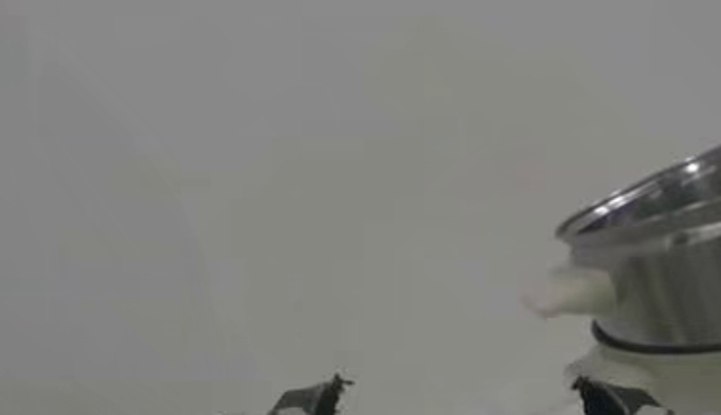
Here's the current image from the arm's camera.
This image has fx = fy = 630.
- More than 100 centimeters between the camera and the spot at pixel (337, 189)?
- no
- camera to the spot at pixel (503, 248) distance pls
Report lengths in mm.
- Depth: 662 millimeters.
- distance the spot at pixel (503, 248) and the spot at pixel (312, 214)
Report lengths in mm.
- 206 millimeters or so.
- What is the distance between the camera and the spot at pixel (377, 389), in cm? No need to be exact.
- Around 67 centimeters.
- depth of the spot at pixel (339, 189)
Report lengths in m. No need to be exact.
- I'd estimate 0.67 meters.
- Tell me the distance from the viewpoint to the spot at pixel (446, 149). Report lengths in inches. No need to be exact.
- Roughly 26 inches from the viewpoint.
